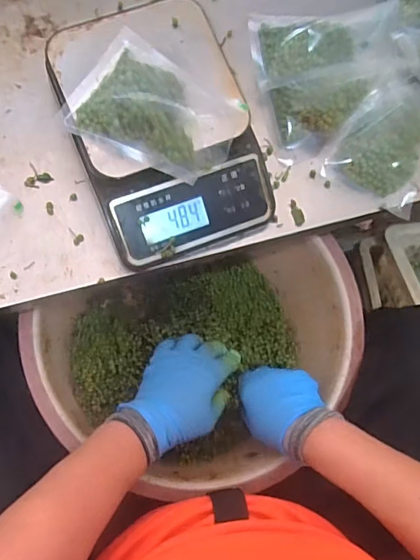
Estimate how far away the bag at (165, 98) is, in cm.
37.3
